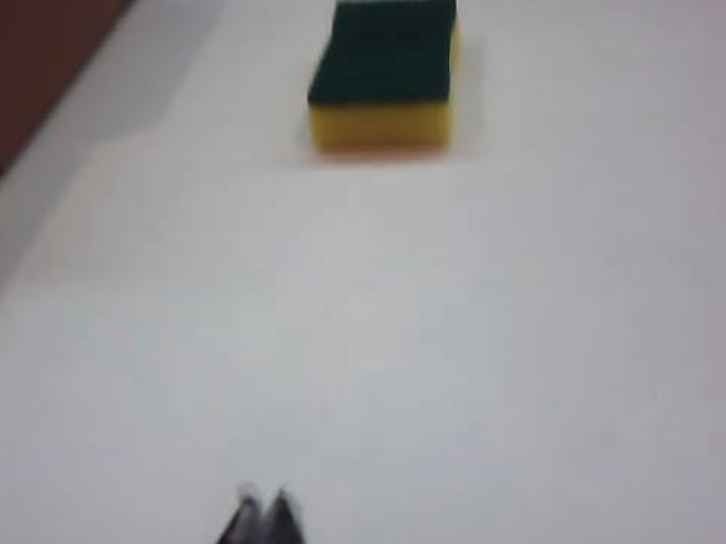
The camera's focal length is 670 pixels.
<question>How far does the camera sit from the surface at column 90, row 243?
1) 0.32 m
2) 0.17 m
3) 0.09 m</question>
<answer>1</answer>
<question>Looking at this photo, what's the depth of the surface at column 170, row 504?
1) 0.14 m
2) 0.23 m</question>
<answer>2</answer>
<question>Judging from the image, how far is the surface at column 323, row 532 from the surface at column 408, row 468?
1) 0.02 m
2) 0.07 m
3) 0.03 m</question>
<answer>3</answer>
